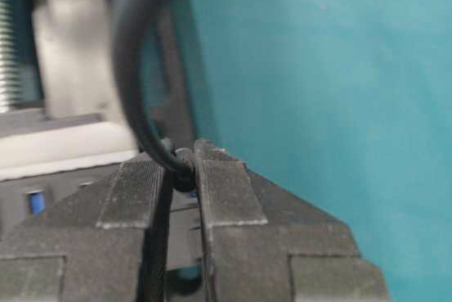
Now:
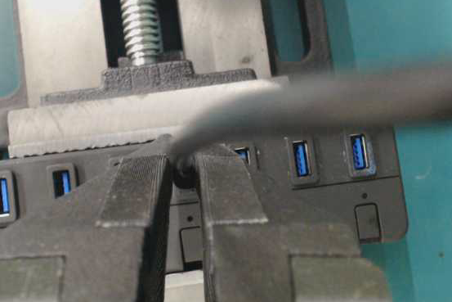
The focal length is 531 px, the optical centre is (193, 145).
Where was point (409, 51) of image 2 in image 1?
[260, 91]
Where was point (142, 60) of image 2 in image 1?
[4, 109]
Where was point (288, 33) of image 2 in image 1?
[152, 81]
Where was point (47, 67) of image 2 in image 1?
out of view
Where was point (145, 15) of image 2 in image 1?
[6, 69]
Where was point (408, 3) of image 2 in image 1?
[256, 50]
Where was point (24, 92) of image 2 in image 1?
out of view
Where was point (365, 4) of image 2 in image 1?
[219, 53]
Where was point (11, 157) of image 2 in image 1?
out of view
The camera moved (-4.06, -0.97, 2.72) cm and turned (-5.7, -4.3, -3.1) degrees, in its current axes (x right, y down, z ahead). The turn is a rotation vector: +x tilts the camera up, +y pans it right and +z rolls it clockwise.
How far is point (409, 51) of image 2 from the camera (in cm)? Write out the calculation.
Same point in image 1: (260, 91)
Lens distortion: small
With the camera's turn undone = (260, 91) rotated by (5.7, 4.3, 3.1) degrees = (307, 41)
Shift in x = 307 - 409 = -102 px
Pixels from centre = 307 - 193 = 114 px
Depth = (focal length * move right - pixels from centre * move ahead) / shift = (531 * (-4.06) - 114 * 2.72) / (-102) = (-2155.86 - 310.08) / (-102) = -2465.94 / (-102) = 24.2 cm
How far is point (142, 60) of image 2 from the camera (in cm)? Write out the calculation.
Same point in image 1: (4, 109)
Lens distortion: small
With the camera's turn undone = (4, 109) rotated by (5.7, 4.3, 3.1) degrees = (49, 48)
Shift in x = 49 - 142 = -93 px
Pixels from centre = 49 - 193 = -144 px
Depth = (focal length * move right - pixels from centre * move ahead) / shift = (531 * (-4.06) - (-144) * 2.72) / (-93) = (-2155.86 - (-391.68)) / (-93) = -1764.18 / (-93) = 19.0 cm
